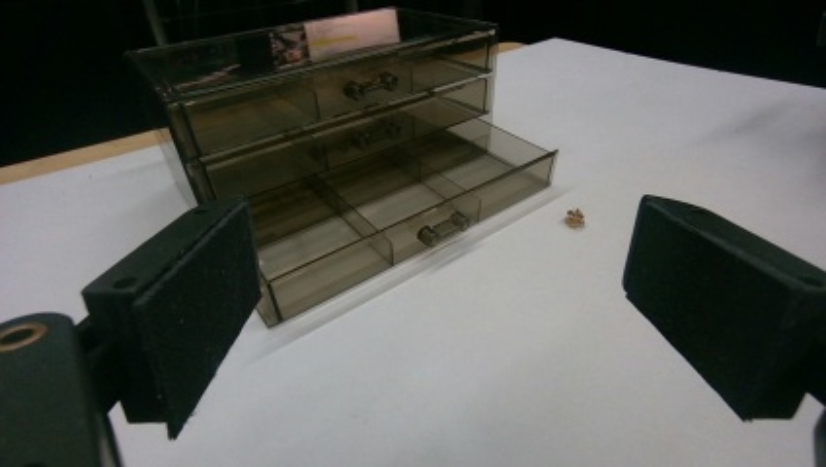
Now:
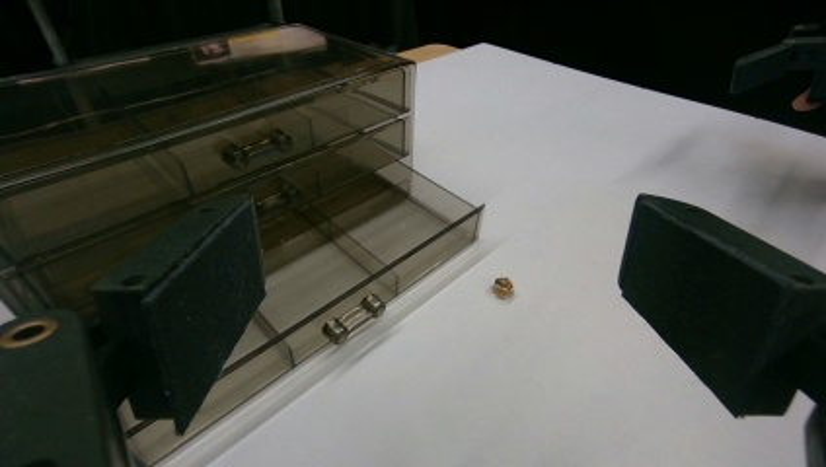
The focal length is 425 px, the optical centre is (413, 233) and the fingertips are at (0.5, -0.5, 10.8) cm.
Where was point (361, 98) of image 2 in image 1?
[449, 65]
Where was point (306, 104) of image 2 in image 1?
[409, 54]
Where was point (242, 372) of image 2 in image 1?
[352, 264]
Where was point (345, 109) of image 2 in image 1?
[437, 68]
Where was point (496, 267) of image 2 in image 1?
[568, 204]
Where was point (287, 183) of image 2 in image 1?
[388, 122]
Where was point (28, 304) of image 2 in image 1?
[207, 191]
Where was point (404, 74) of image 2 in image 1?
[488, 42]
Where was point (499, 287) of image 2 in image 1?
[571, 216]
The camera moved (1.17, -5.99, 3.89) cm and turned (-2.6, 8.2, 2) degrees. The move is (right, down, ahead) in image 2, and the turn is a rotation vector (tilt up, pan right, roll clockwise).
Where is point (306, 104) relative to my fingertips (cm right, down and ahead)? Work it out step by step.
In image 1: (409, 54)
Lens distortion: small
Corrected for the turn = (409, 54) rotated by (2.6, -8.2, -2) degrees = (340, 30)
Parallax in y = 30 − 104 = -74 px
Pixels from centre = 30 − 233 = -203 px
Depth = (focal length × move down − pixels from centre × move ahead) ÷ parallax = (425 × (-5.99) − (-203) × 3.89) ÷ (-74) = (-2545.75 − (-789.67)) ÷ (-74) = -1756.08 ÷ (-74) = 23.7 cm
Right of the camera = (x − centre x) × depth ÷ focal length = (306 − 413) × 23.7 ÷ 425 = -6.0 cm
Down from the camera = (y − centre y) × depth ÷ focal length = (104 − 233) × 23.7 ÷ 425 = -7.2 cm
Offset = (right, down, depth) − fingertips = (-6.0, -7.2, 23.7) − (0.5, -0.5, 10.8) = (-6.5, -6.7, 12.9) cm
Between the fingers? no
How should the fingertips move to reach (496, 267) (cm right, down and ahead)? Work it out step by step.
In image 1: (568, 204)
Lens distortion: small
Corrected for the turn = (568, 204) rotated by (2.6, -8.2, -2) degrees = (501, 182)
Parallax in y = 182 − 267 = -85 px
Pixels from centre = 182 − 233 = -51 px
Depth = (focal length × move down − pixels from centre × move ahead) ÷ parallax = (425 × (-5.99) − (-51) × 3.89) ÷ (-85) = (-2545.75 − (-198.39)) ÷ (-85) = -2347.36 ÷ (-85) = 27.6 cm
Right of the camera = (x − centre x) × depth ÷ focal length = (496 − 413) × 27.6 ÷ 425 = 5.4 cm
Down from the camera = (y − centre y) × depth ÷ focal length = (267 − 233) × 27.6 ÷ 425 = 2.2 cm
Offset = (right, down, depth) − fingertips = (5.4, 2.2, 27.6) − (0.5, -0.5, 10.8) = (4.9, 2.7, 16.8) cm
Between the fingers? no
